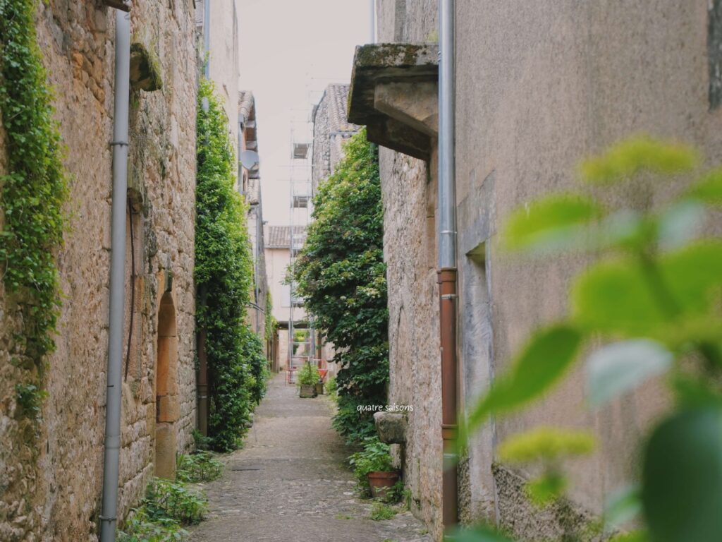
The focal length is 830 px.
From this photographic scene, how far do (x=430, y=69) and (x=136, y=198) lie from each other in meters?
2.45

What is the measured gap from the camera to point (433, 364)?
6.11 metres

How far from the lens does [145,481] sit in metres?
7.02

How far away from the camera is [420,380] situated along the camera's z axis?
22.4 feet

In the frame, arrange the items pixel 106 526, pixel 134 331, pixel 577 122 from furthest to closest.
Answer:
1. pixel 134 331
2. pixel 106 526
3. pixel 577 122

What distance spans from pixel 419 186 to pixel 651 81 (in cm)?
467

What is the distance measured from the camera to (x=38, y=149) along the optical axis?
3652 mm

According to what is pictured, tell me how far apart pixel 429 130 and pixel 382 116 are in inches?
22.5

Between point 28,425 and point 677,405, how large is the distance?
3787mm

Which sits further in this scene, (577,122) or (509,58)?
(509,58)

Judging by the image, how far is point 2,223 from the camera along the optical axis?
3.42 metres

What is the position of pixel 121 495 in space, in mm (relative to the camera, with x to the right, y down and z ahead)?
(-1729, 1617, 5965)

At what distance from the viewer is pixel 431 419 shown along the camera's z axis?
6223 millimetres

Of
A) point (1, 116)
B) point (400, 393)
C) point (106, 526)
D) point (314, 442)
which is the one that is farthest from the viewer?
point (314, 442)

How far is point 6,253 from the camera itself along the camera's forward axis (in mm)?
3422

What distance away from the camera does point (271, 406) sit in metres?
19.8

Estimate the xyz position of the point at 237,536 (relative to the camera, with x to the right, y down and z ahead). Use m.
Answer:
(-0.99, 2.12, 6.59)

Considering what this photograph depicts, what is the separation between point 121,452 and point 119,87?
2.57 m

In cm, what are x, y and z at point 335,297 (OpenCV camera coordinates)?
(-35, 36, 1139)

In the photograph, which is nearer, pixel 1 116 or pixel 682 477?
pixel 682 477

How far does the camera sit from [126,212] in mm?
6117

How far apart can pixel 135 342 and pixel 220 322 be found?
15.3ft

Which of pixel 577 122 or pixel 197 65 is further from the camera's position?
pixel 197 65
